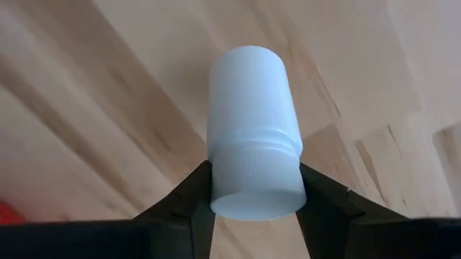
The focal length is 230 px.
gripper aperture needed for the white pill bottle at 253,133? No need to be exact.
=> About 0.04 m.
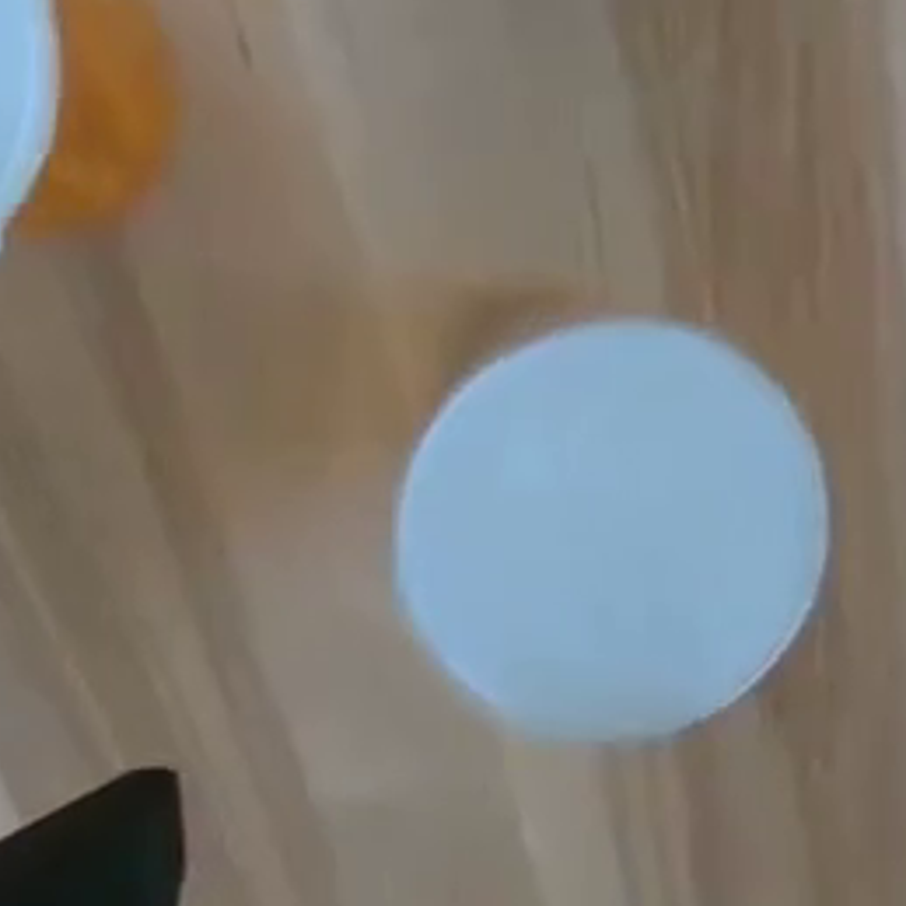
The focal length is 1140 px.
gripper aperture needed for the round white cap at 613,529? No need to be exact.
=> About 0.04 m.
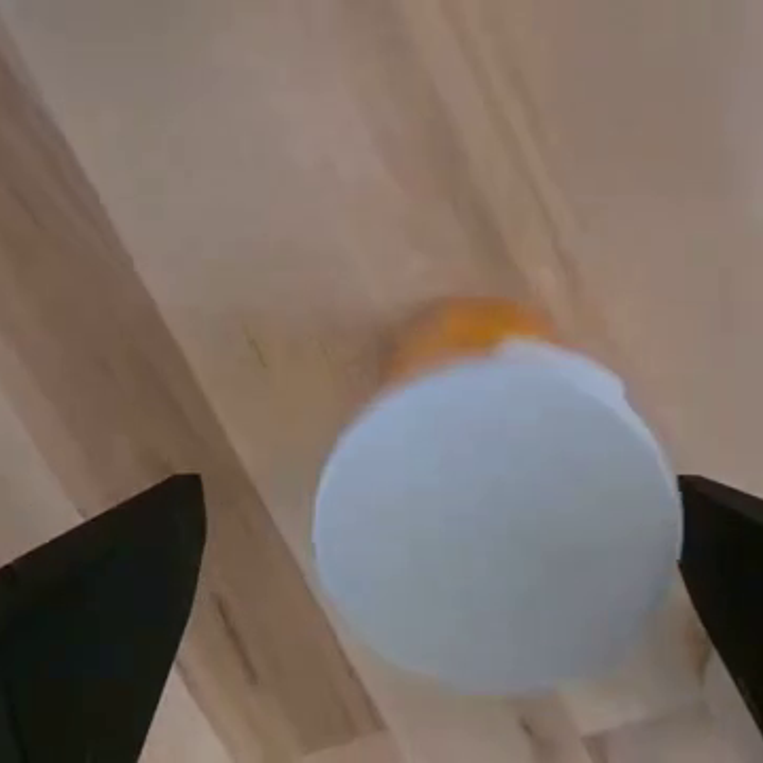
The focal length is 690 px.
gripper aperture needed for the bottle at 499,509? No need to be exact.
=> About 0.04 m.
